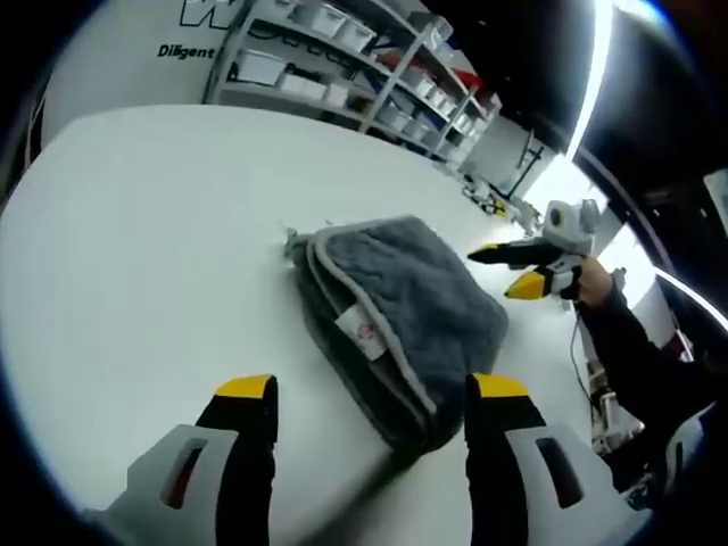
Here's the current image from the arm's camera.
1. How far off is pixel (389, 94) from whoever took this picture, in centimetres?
264.3
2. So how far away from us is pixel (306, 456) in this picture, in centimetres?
10.5
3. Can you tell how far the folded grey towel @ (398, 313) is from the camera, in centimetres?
13.8
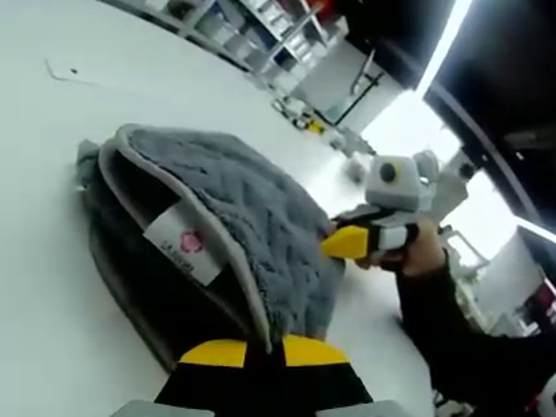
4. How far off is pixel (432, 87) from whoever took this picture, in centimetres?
441.9
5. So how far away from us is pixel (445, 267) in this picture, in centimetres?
37.0
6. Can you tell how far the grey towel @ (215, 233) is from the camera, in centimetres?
11.0
